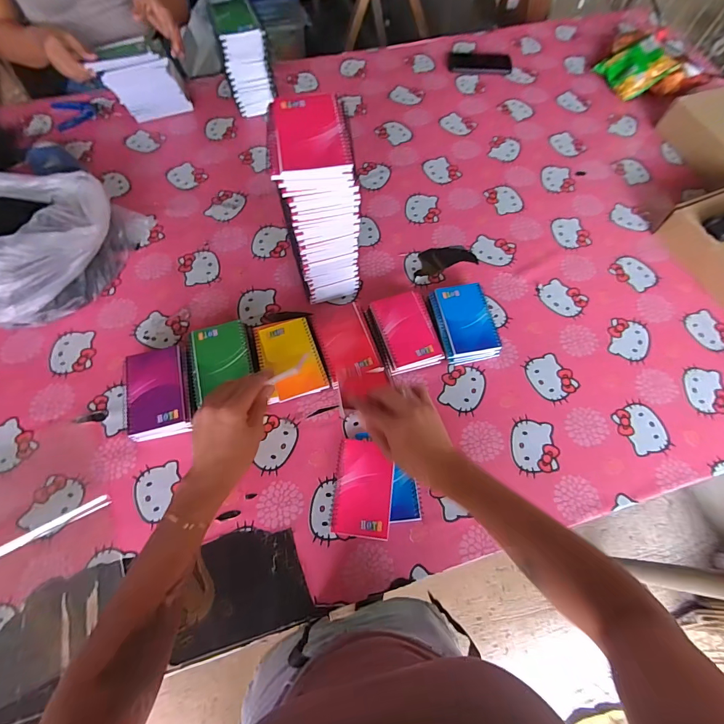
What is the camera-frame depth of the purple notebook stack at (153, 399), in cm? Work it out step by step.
Edges: (157, 349), (157, 439)
Real size across the view ≈ 14.1 cm
Apparent size = 439 - 349 = 90 px
Focal length ≈ 360 px
Distance from the camera = focal length · real size / apparent size = 360 · 14.1 / 90 = 56.4 cm
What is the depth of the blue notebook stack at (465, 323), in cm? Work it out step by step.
Edges: (452, 286), (476, 361)
Real size across the view ≈ 13.9 cm
Apparent size = √((476 - 452)² + (361 - 286)²) = 79 px
Distance from the camera = focal length · real size / apparent size = 360 · 13.9 / 79 = 63.3 cm
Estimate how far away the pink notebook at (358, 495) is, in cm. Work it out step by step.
Edges: (367, 440), (359, 538)
Real size across the view ≈ 14.3 cm
Apparent size = √((367 - 359)² + (538 - 440)²) = 98 px
Distance from the camera = focal length · real size / apparent size = 360 · 14.3 / 98 = 52.5 cm
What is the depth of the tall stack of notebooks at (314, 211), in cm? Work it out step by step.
Edges: (299, 96), (337, 302)
Real size across the view ≈ 32.4 cm
Apparent size = √((337 - 299)² + (302 - 96)²) = 209 px
Distance from the camera = focal length · real size / apparent size = 360 · 32.4 / 209 = 55.8 cm
